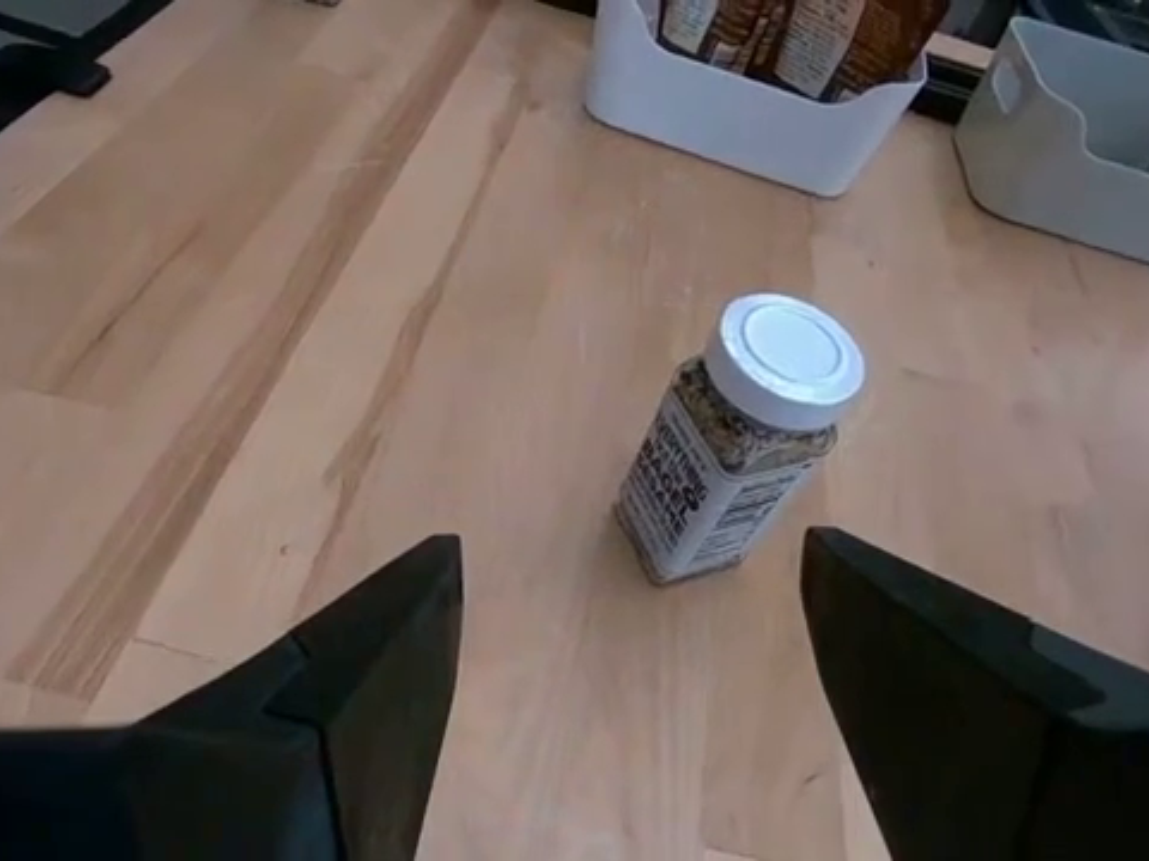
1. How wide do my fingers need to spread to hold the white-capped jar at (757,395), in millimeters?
About 51 millimeters
